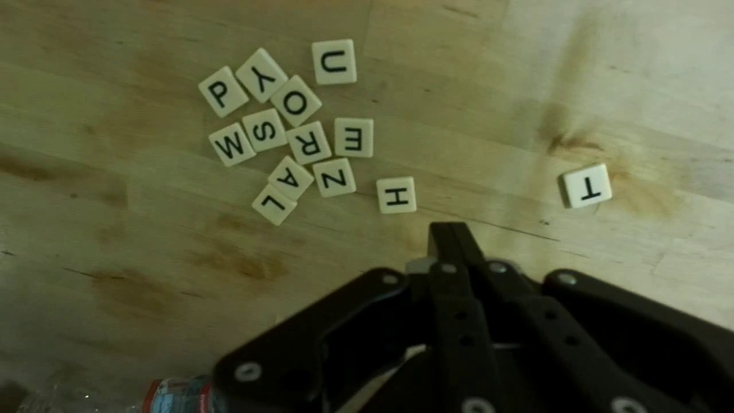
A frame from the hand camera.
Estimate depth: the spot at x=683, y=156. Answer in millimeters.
about 193 mm
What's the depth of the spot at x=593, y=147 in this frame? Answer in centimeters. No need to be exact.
about 20 cm
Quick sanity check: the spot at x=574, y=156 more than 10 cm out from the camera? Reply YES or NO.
YES
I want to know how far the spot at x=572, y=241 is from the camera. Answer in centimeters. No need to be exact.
about 22 cm
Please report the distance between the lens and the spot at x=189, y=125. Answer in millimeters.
about 217 mm
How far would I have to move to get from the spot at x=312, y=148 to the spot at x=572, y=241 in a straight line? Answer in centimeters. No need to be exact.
about 14 cm
